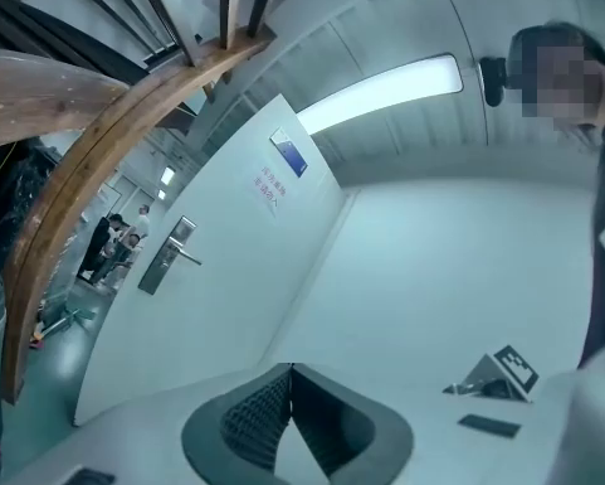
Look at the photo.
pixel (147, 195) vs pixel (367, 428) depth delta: 162.9 inches
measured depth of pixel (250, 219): 37.4 inches
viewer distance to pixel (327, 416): 2.5 inches
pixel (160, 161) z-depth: 132.4 inches
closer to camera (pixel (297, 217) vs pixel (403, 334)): pixel (403, 334)
